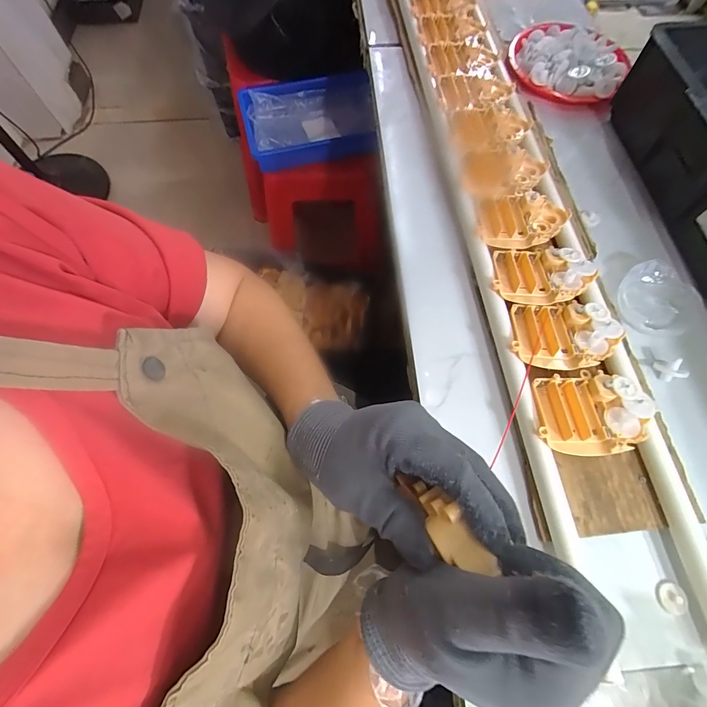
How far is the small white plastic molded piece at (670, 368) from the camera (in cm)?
35.6
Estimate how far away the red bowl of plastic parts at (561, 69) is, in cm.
54.2
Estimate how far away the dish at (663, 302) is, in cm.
39.2
